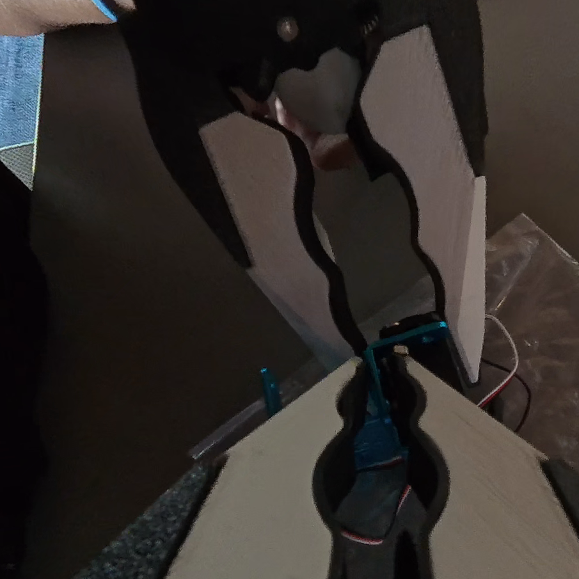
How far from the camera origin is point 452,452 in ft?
0.29

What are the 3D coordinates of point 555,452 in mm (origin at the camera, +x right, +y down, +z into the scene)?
(100, 60, 170)

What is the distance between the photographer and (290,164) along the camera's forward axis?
0.549 feet

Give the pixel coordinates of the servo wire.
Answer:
[503,384]

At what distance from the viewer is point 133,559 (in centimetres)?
7.4

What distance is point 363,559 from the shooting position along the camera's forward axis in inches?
6.74

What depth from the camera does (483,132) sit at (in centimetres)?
15.2

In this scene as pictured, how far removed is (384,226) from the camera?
0.24m

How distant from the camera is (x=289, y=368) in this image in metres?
0.22

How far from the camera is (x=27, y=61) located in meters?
1.82
